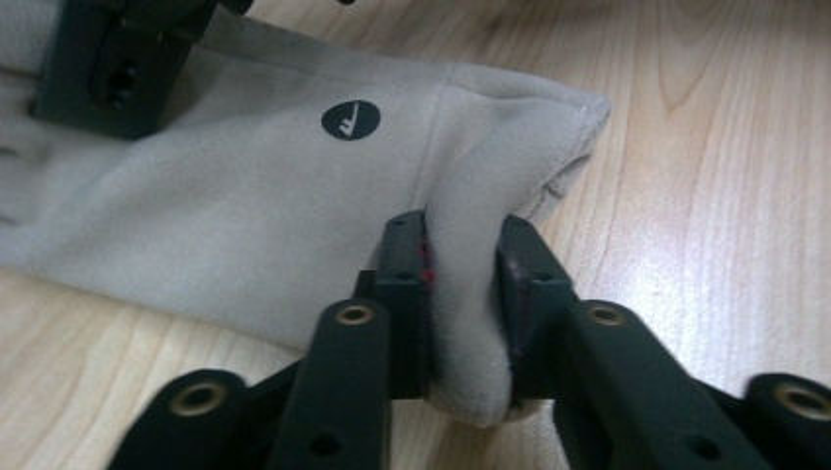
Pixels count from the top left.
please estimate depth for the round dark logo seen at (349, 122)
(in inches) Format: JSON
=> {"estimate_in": 5}
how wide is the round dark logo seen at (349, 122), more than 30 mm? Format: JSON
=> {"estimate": false}
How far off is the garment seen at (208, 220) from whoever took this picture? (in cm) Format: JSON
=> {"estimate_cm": 11}
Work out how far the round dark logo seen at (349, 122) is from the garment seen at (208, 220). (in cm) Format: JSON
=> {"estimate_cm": 5}
